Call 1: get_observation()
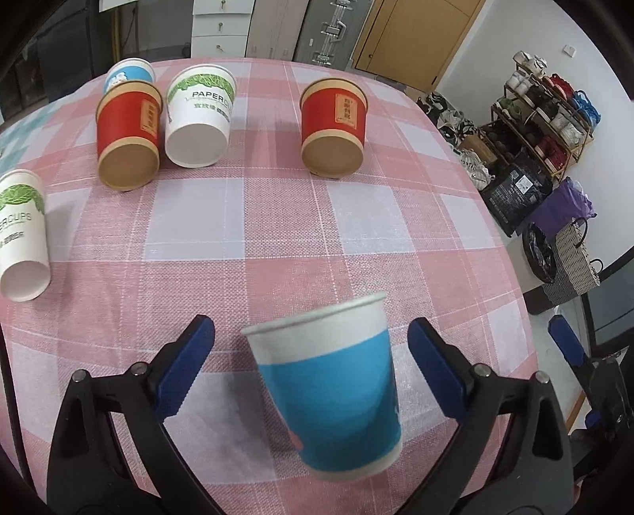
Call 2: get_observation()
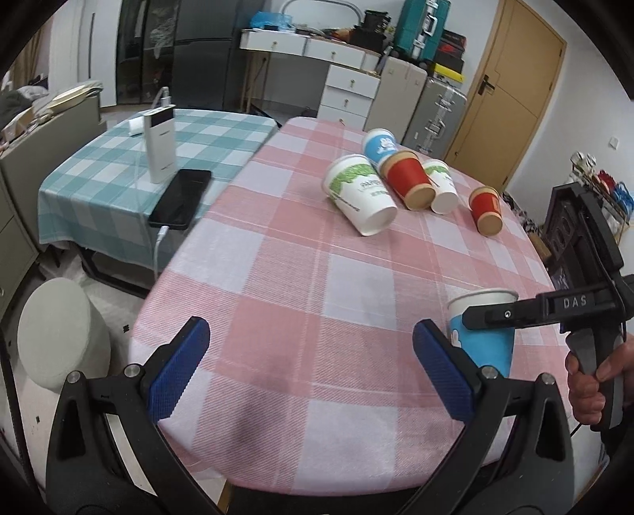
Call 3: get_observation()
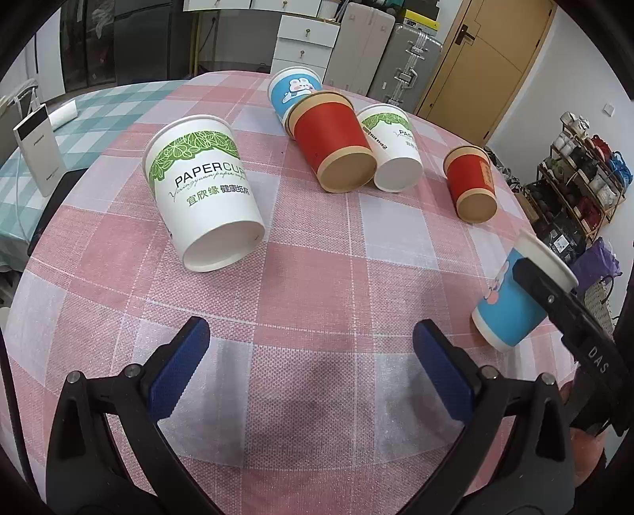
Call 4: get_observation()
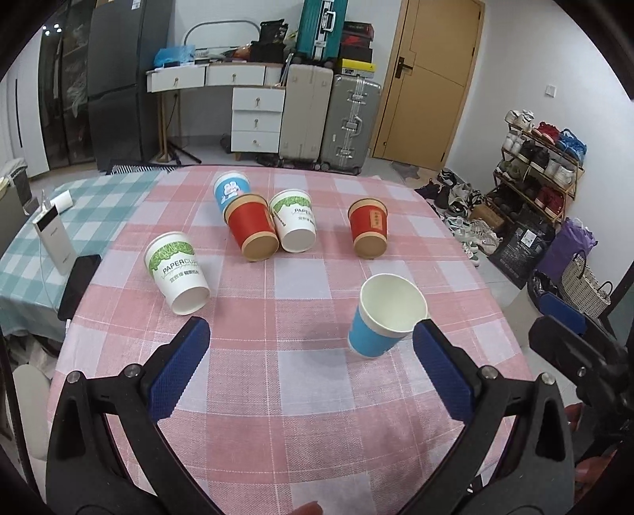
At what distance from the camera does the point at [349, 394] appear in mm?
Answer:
~227 mm.
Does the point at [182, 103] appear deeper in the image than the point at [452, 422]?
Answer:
Yes.
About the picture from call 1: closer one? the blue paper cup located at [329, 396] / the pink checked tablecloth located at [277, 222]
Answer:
The blue paper cup.
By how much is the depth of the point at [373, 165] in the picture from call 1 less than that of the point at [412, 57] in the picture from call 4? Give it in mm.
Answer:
1360 mm.
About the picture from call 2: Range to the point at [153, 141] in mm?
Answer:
~348 mm.
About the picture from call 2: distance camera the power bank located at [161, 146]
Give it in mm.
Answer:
~373 mm.
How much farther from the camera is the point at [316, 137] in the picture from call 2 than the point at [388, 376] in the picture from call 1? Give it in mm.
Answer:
400 mm.
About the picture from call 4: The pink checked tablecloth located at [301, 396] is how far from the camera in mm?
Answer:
~219 mm.
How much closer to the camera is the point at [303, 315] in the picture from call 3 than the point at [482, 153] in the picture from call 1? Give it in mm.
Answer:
1056 mm.
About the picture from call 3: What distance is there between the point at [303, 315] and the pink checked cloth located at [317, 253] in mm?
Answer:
~49 mm.
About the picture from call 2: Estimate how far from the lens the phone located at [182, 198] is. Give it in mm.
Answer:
~380 mm.
